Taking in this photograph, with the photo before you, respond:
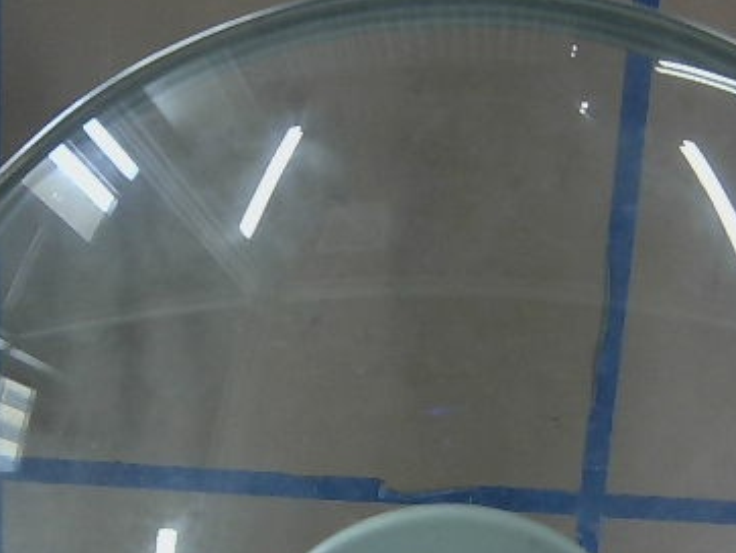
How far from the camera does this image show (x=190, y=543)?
34.7 centimetres

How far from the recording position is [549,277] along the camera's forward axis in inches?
13.82

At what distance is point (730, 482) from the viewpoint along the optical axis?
14.32 inches

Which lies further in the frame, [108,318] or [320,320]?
[320,320]

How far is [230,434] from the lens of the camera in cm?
35.5

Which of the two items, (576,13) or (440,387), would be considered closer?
(576,13)

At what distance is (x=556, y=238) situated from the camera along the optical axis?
345 mm

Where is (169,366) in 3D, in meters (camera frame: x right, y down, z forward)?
(-0.070, 0.032, 0.334)

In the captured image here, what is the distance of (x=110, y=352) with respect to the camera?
31.9cm

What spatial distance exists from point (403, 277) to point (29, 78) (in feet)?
0.502

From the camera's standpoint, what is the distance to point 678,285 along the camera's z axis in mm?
352

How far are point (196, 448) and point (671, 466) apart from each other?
7.26 inches

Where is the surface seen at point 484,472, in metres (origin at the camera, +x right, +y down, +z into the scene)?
(0.046, 0.077, 0.365)

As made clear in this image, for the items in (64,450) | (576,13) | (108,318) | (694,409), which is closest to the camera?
(576,13)

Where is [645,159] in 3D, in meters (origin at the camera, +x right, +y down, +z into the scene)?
(0.097, -0.041, 0.329)

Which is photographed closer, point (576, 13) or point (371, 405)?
point (576, 13)

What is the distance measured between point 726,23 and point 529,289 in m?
0.120

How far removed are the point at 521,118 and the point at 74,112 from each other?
153 millimetres

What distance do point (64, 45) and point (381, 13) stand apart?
0.174 m

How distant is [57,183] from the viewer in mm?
220

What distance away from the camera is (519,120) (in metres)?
0.308

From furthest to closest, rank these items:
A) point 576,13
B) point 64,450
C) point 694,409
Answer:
point 694,409
point 64,450
point 576,13

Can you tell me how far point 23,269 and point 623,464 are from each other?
23.9cm
